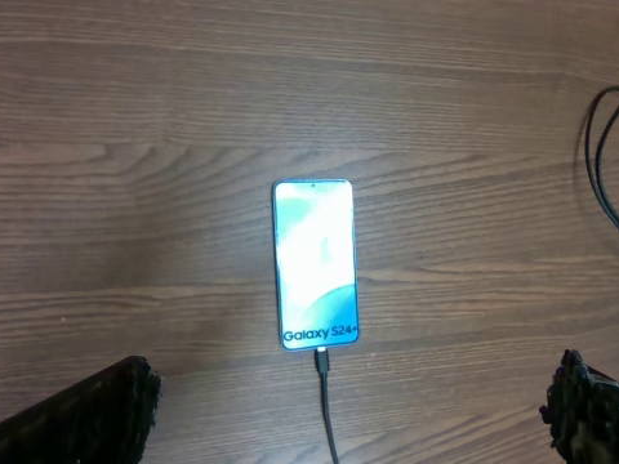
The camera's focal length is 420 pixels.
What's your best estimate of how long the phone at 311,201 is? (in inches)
6.1 in.

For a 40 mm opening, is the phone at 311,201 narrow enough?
No.

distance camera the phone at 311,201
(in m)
0.399 m.

